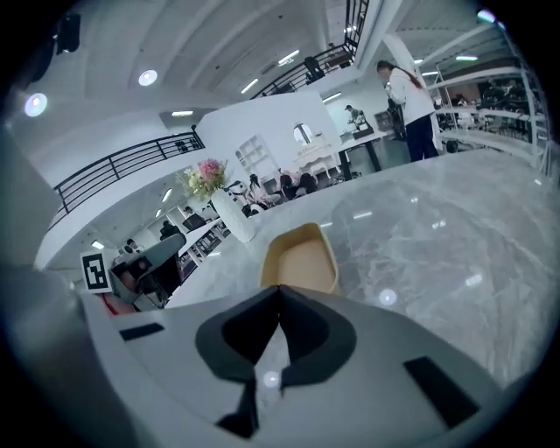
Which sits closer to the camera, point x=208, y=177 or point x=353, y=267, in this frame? That's point x=353, y=267.
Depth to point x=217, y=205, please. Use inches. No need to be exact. Somewhere near 15 inches.
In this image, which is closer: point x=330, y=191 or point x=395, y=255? Point x=395, y=255, by the look of it.
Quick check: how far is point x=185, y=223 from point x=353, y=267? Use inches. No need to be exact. 140 inches or so.
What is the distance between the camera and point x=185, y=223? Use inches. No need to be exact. Depth: 111 inches.
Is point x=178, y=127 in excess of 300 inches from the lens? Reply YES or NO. NO
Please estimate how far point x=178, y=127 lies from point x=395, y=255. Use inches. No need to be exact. Roughly 293 inches.
